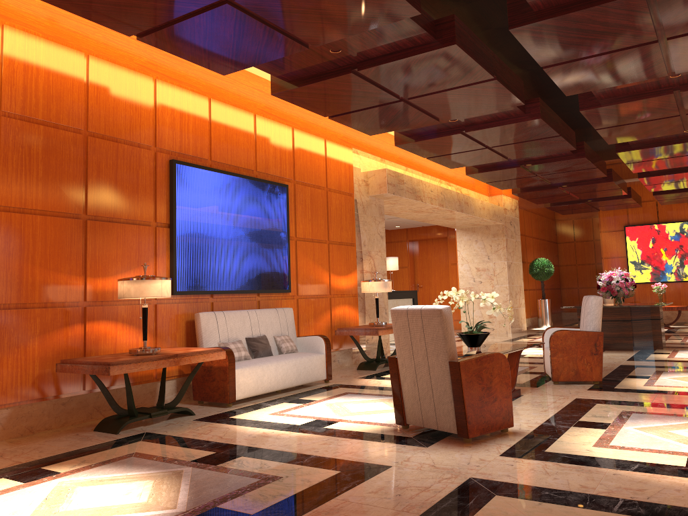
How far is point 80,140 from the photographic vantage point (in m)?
5.54

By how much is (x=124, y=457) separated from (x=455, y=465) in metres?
2.25

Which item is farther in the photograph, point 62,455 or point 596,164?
point 596,164

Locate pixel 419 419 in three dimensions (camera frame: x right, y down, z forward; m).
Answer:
(0.57, 1.40, 4.49)

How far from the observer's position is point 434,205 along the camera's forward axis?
37.7ft

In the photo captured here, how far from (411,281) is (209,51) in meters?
13.3

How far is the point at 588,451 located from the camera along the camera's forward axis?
3836 millimetres

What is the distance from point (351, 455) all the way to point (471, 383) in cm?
97

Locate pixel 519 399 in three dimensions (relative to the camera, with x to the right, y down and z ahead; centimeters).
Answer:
(170, 160, 577)

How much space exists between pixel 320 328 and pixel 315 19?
4.80 m

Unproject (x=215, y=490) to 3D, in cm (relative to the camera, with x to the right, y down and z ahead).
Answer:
(-72, 143, 331)

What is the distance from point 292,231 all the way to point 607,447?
5085 mm

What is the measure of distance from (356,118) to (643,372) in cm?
473

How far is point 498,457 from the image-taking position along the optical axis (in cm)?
379

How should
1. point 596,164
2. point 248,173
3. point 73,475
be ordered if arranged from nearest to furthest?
point 73,475 → point 248,173 → point 596,164

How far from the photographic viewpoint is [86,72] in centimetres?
568

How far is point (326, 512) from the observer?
9.58ft

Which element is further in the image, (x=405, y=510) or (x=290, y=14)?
(x=290, y=14)

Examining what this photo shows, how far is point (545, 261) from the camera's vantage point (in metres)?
16.6

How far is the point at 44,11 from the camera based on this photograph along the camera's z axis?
212 inches

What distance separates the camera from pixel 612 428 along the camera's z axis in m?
4.45

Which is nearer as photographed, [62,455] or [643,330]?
[62,455]

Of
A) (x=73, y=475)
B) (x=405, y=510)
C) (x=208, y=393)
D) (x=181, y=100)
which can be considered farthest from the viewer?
(x=181, y=100)
